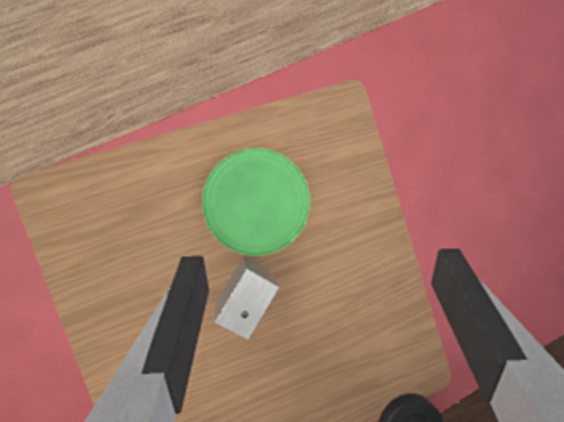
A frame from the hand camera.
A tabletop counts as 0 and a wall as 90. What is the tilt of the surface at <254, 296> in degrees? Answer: Around 0°.
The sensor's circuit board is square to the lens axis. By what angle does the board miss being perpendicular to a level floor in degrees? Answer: Around 80°.
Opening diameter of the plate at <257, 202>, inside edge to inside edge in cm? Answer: Around 13 cm.
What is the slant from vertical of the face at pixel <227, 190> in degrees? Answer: Around 90°.
